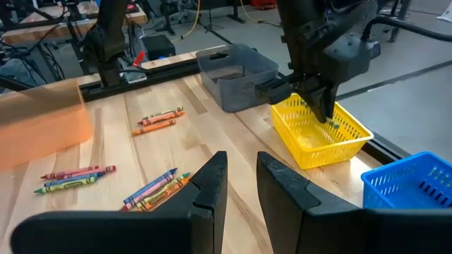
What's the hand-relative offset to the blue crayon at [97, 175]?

Left: 0.224 m, down: 0.151 m, forward: 0.228 m.

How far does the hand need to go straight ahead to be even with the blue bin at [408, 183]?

0.172 m.

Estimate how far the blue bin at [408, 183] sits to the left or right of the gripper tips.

Right: 0.242 m.

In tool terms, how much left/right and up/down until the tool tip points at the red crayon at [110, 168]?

Left: 0.206 m, down: 0.145 m.

